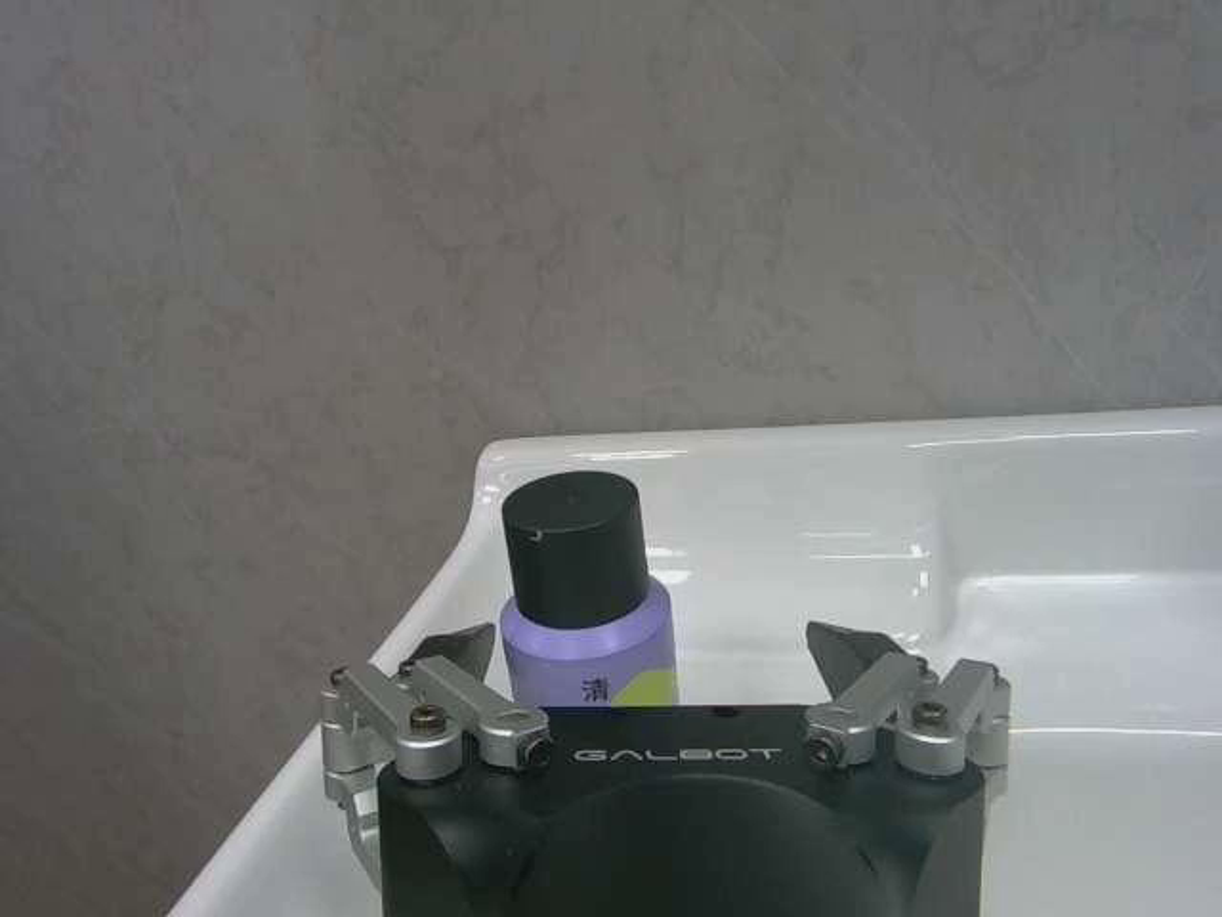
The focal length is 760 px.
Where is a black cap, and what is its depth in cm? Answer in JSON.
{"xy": [575, 535], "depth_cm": 17.2}
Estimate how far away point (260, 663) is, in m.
0.507
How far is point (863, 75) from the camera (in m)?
0.300
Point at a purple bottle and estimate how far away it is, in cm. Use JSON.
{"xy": [587, 635], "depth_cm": 17.7}
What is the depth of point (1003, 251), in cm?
31.4
